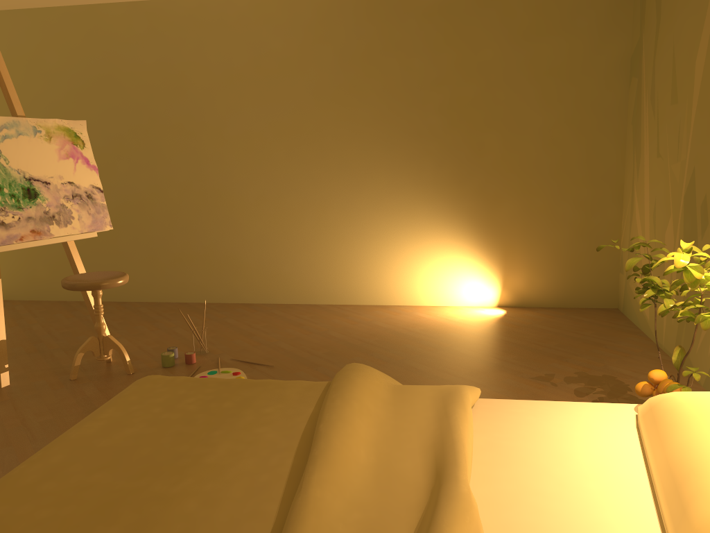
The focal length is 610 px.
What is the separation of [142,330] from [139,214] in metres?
1.20

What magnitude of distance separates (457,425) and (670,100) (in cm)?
280

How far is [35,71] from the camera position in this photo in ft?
16.4

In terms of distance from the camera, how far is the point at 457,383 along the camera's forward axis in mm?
3184

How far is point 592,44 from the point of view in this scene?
433 cm

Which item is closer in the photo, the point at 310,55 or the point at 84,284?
the point at 84,284

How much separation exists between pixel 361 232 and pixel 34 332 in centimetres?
248

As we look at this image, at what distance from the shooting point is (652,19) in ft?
12.6

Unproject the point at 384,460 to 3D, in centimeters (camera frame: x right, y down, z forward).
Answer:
(7, 48, 153)

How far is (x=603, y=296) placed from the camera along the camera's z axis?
4.63m

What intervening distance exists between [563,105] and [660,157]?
3.15ft

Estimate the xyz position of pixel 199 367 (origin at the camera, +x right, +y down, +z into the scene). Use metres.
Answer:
(-0.89, 0.58, 3.53)

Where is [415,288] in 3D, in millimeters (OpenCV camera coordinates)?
(477, 172, 4836)

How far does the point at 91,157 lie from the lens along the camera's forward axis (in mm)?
3981

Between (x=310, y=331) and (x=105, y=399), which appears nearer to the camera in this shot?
(x=105, y=399)

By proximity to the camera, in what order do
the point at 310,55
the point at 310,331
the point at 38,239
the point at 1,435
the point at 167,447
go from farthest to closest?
the point at 310,55, the point at 310,331, the point at 38,239, the point at 1,435, the point at 167,447

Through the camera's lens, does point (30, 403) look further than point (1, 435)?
Yes

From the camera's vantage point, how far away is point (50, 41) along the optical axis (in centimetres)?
494

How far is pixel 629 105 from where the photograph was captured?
435 cm

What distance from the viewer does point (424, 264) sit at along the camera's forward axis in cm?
479

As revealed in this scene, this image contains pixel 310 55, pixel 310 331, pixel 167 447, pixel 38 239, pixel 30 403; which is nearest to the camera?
pixel 167 447

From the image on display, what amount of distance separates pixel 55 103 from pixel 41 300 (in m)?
1.68

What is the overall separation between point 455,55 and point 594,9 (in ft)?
3.27
